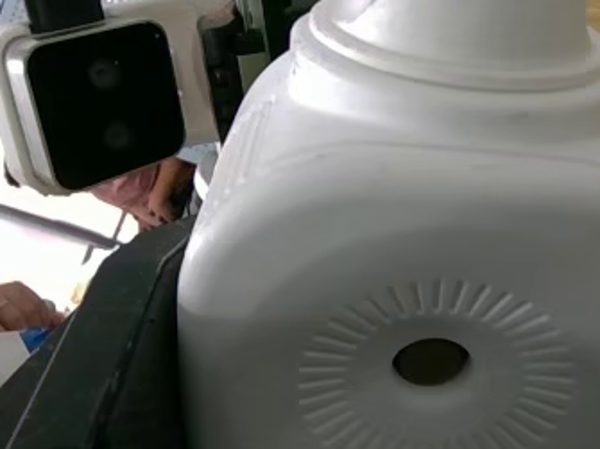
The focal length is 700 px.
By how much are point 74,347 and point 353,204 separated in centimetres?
3.1

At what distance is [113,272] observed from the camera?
3.23 inches

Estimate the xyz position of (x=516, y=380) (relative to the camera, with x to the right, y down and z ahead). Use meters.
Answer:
(0.024, 0.017, 0.076)

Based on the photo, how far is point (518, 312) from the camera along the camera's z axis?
0.233ft

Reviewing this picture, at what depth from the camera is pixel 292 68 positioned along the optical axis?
0.269 ft

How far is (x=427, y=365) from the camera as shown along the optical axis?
78 mm

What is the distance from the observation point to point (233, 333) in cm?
7.3

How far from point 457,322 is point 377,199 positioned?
17 mm

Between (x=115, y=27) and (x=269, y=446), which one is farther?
(x=115, y=27)

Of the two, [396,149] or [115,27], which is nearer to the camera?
[396,149]

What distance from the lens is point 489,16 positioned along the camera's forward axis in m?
0.064

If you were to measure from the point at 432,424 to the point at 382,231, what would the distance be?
1.10 inches

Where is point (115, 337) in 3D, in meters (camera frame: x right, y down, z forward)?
(-0.018, 0.011, 0.072)

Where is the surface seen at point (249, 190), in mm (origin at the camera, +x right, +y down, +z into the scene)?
(-5, -3, 69)

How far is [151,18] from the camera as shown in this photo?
7.97 inches

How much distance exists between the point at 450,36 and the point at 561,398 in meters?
0.041

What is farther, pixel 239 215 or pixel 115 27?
pixel 115 27

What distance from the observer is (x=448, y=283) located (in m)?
0.070

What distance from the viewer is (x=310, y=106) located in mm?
75

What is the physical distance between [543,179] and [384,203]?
1.5cm
